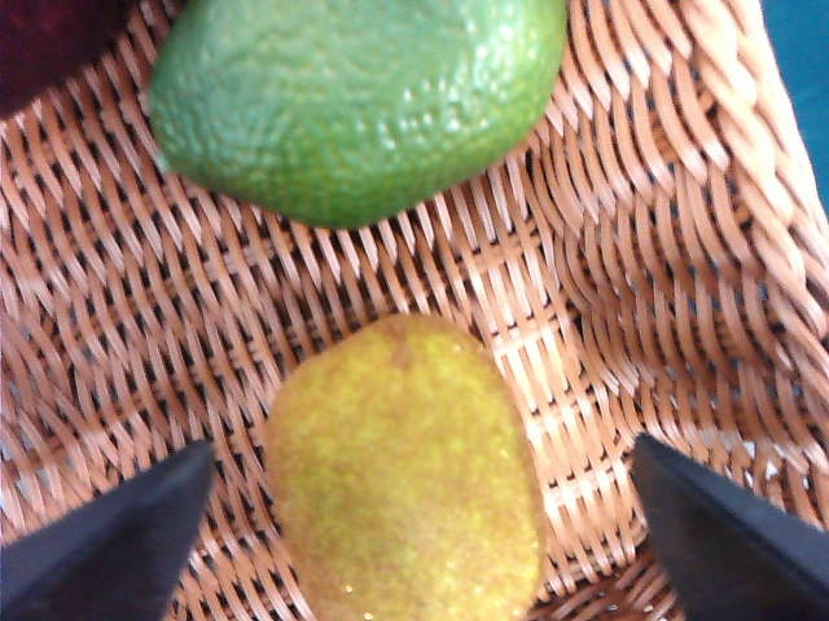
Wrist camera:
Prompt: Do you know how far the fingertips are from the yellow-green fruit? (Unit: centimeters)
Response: 1.1

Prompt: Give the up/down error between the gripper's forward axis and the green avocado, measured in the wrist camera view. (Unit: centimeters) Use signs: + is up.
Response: +7.0

